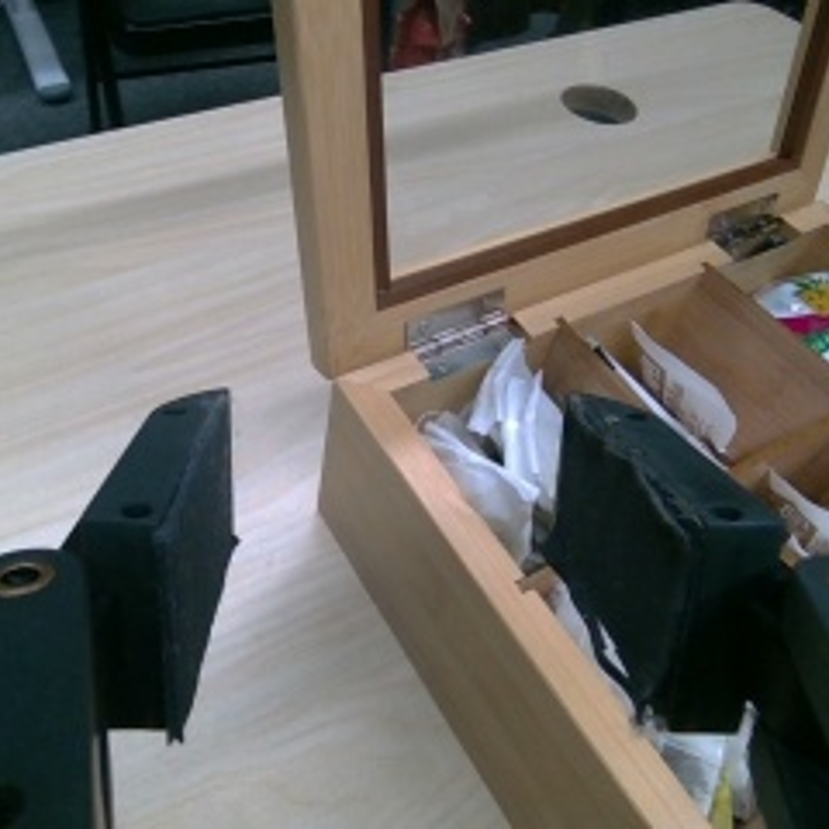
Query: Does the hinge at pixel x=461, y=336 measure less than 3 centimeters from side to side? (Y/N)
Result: Y.
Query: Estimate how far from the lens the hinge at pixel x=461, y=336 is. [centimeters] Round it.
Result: 24 centimeters.
